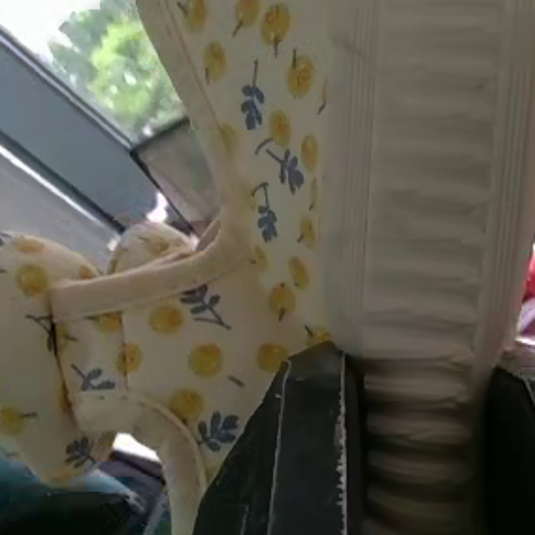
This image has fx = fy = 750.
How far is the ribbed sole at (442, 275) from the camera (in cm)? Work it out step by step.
Actual size ≈ 2.3 cm
Edges: (328, 270), (524, 279)
Size in pixels = sqrt((524 - 328)^2 + (279 - 270)^2) = 196 px
Depth = focal length * actual size / size in pixels = 750 * 2.3 / 196 = 8.8 cm
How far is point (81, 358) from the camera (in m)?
0.16
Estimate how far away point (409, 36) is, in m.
0.08
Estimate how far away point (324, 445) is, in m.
0.07
